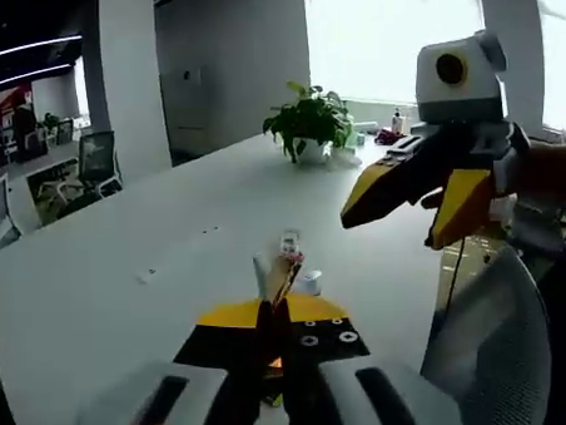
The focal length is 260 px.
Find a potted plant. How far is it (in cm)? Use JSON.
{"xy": [309, 124], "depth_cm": 107.6}
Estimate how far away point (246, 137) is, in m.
3.20
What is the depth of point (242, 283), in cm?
52.6
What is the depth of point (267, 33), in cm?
259.7
